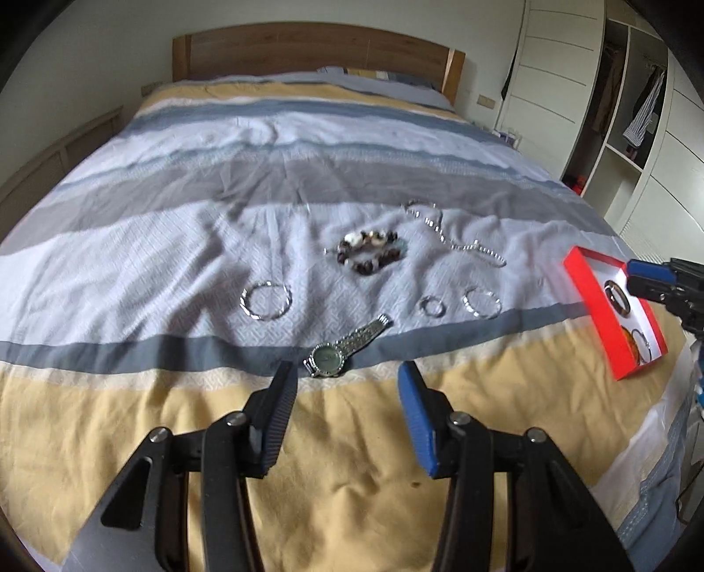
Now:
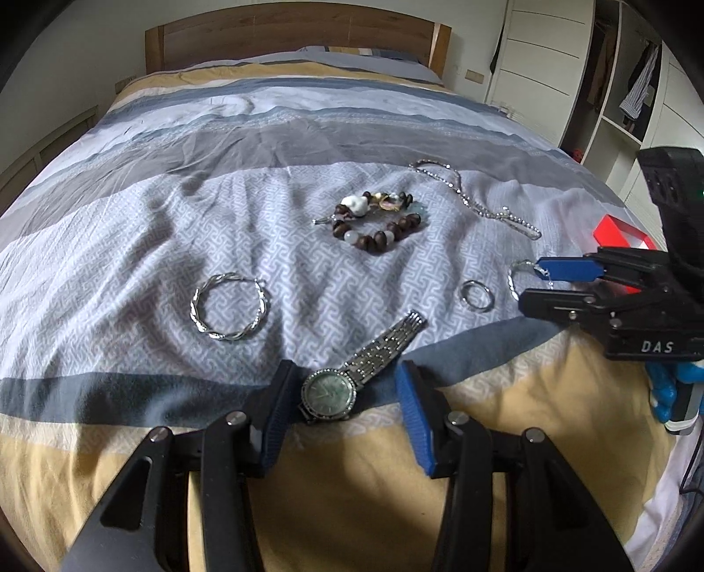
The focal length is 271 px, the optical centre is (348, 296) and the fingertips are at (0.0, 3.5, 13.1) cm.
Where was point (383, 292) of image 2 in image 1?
[366, 300]
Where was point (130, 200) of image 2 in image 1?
[185, 219]
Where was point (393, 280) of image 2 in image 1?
[374, 293]
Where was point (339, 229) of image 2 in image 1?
[342, 257]
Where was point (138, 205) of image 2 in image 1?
[193, 224]
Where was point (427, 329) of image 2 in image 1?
[393, 326]
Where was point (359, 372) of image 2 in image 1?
[346, 348]
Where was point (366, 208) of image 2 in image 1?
[361, 243]
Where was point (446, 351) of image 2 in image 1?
[405, 339]
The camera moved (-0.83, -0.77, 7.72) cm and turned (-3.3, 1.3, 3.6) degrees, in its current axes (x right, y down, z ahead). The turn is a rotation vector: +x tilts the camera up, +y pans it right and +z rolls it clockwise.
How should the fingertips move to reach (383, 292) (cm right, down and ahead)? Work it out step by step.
Same point in image 1: (366, 300)
Lens distortion: small
Without the rotation = (366, 300) rotated by (3.3, -1.3, -3.6) degrees = (360, 283)
Parallax in x = 360 − 383 = -23 px
Pixels from centre = 360 − 348 = 12 px
Depth = (focal length × move right − pixels from centre × move ahead) ÷ parallax = (271 × (-0.83) − 12 × 7.72) ÷ (-23) = (-224.93 − 92.64) ÷ (-23) = -317.57 ÷ (-23) = 13.8 cm
Right of the camera = (x − centre x) × depth ÷ focal length = (383 − 348) × 13.8 ÷ 271 = 1.8 cm
Down from the camera = (y − centre y) × depth ÷ focal length = (292 − 296) × 13.8 ÷ 271 = -0.2 cm
Offset = (right, down, depth) − fingertips = (1.8, -0.2, 13.8) − (0.0, 3.5, 13.1) = (1.8, -3.7, 0.7) cm
Between the fingers? no
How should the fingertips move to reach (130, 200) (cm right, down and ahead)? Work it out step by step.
Same point in image 1: (185, 219)
Lens distortion: too large to triangulate
Depth by eye ≈ 16.0 cm
Right of the camera ≈ -18.1 cm
Down from the camera ≈ -7.9 cm
Offset = (right, down, depth) − fingertips = (-18.1, -7.9, 16.0) − (0.0, 3.5, 13.1) = (-18.1, -11.4, 2.9) cm
Between the fingers? no
